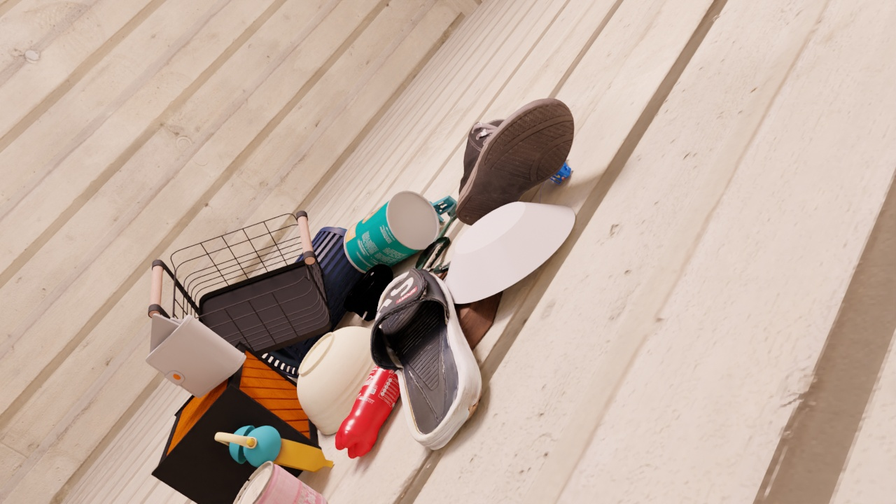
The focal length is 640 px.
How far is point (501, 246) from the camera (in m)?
0.706
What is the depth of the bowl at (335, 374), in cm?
84.1
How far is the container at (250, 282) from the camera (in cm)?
96.9
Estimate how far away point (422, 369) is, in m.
0.638
